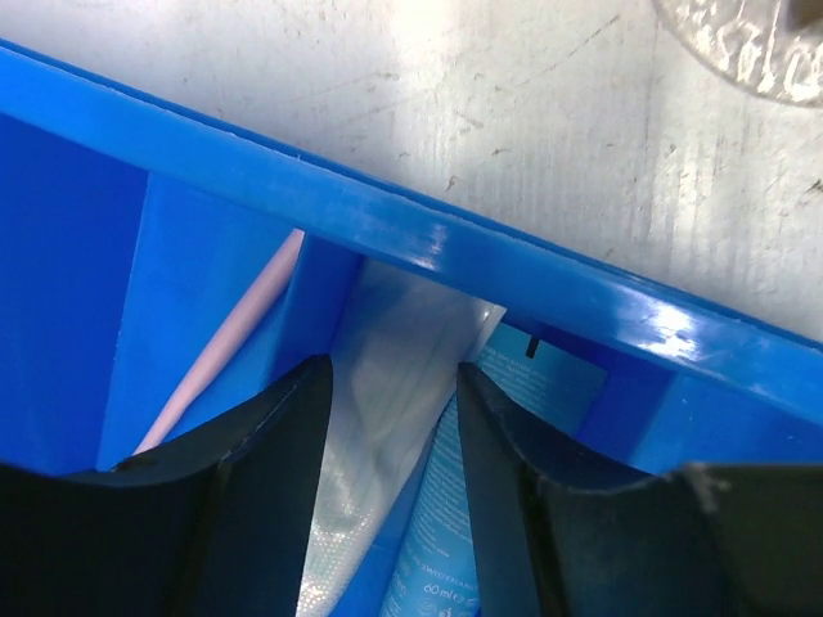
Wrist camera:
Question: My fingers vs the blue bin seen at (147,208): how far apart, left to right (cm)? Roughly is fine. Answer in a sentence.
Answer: Taken left-right from the claw, the blue bin seen at (147,208) is located 9 cm left.

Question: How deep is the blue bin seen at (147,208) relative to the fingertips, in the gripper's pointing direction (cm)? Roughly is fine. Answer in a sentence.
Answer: Projected onto the approach axis, the distance from the fingertips to the blue bin seen at (147,208) comes to 6 cm.

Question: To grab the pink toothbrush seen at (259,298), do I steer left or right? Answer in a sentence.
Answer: The side of the gripper that the pink toothbrush seen at (259,298) is on is the left.

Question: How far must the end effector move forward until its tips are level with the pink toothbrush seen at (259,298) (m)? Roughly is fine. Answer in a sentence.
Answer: The remaining forward travel before the fingers are even with the pink toothbrush seen at (259,298) is 0.03 m.

